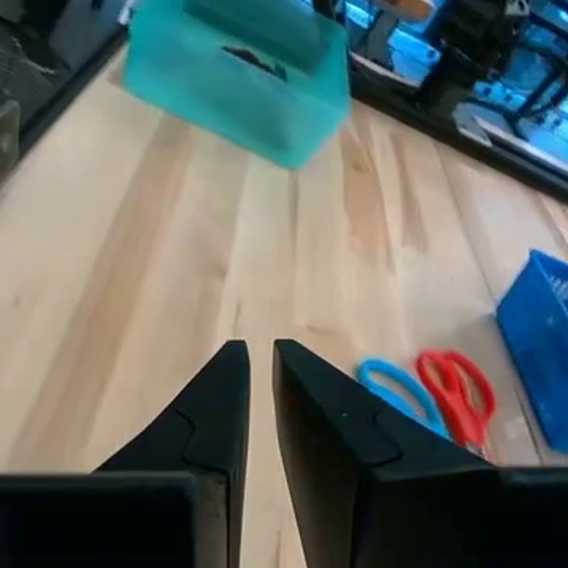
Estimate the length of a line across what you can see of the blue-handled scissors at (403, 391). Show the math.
True span ≈ 5.5 cm
Edge pixels: (362, 364), (442, 418)
Span in the image = √((442 - 362)² + (418 - 364)²) = 97 px
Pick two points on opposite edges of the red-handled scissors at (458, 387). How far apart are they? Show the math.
True span ≈ 6.2 cm
Edge pixels: (438, 350), (486, 439)
Span in the image = √((486 - 438)² + (439 - 350)²) = 101 px
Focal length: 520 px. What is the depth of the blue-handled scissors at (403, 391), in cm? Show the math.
Depth = focal length × true span / span in the image = 520 × 5.5 / 97 = 29.5 cm
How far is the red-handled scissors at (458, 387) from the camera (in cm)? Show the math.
Depth = focal length × true span / span in the image = 520 × 6.2 / 101 = 31.9 cm
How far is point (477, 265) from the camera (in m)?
0.462
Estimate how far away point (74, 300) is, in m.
0.260
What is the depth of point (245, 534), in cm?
21.4
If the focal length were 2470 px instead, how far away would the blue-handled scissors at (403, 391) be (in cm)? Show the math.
Depth = focal length × true span / span in the image = 2470 × 5.5 / 97 = 140.1 cm
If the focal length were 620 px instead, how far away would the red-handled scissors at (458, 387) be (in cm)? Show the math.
Depth = focal length × true span / span in the image = 620 × 6.2 / 101 = 38.1 cm
